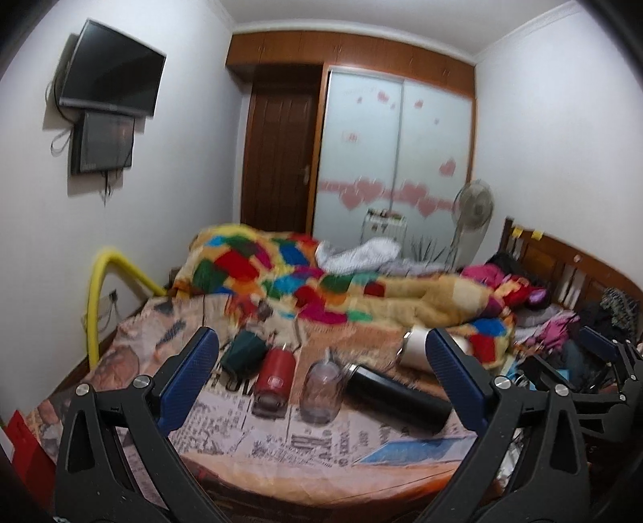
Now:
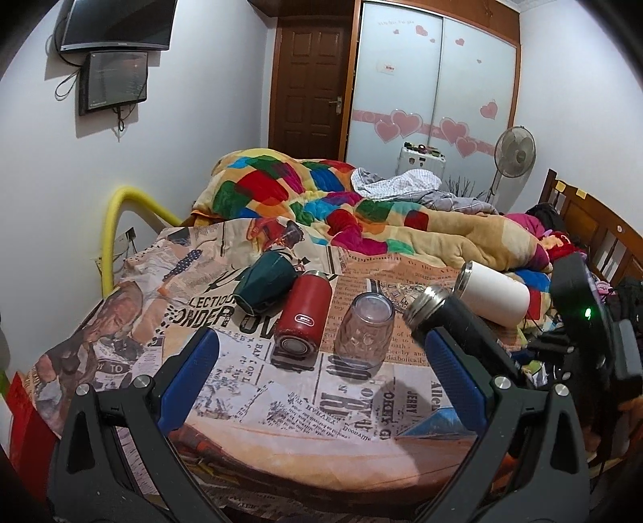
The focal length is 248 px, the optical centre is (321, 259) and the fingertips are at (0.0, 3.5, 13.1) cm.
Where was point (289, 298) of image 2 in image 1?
[263, 366]
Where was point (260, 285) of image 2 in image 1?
[240, 356]
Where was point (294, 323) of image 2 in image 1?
[268, 384]
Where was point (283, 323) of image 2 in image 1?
[259, 384]
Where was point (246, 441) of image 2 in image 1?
[236, 469]
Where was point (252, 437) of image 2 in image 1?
[241, 466]
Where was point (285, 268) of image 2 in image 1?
[259, 344]
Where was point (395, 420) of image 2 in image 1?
[350, 452]
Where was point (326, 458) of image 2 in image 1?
[298, 480]
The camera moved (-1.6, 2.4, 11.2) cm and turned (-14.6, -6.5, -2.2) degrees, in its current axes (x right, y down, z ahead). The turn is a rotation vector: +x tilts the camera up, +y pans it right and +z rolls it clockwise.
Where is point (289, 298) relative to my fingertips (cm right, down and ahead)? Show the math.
Same point in image 1: (263, 366)
Lens distortion: small
Without the rotation = (263, 366) rotated by (14.6, 6.5, 2.2) degrees = (293, 294)
Parallax in x = 293 - 289 = 4 px, too small to triangulate
Depth: about 32.5 cm
Right of the camera = (x - centre x) * depth / focal length = (289 - 321) * 32.5 / 248 = -4.2 cm
Down from the camera = (y - centre y) * depth / focal length = (298 - 259) * 32.5 / 248 = 5.1 cm
From the fingertips = (right, down, depth) - fingertips = (-4.2, 5.1, 32.5) - (0.0, 3.5, 13.1) = (-4.2, 1.6, 19.4) cm
Would closing now pinch that exact spot? no
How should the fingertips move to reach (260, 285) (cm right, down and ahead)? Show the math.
Same point in image 1: (240, 356)
Lens distortion: too large to triangulate
Depth: about 33.8 cm
Right of the camera: about -8.5 cm
Down from the camera: about 3.7 cm
From the fingertips = (right, down, depth) - fingertips = (-8.5, 3.7, 33.8) - (0.0, 3.5, 13.1) = (-8.5, 0.2, 20.7) cm
Would closing now pinch that exact spot? no
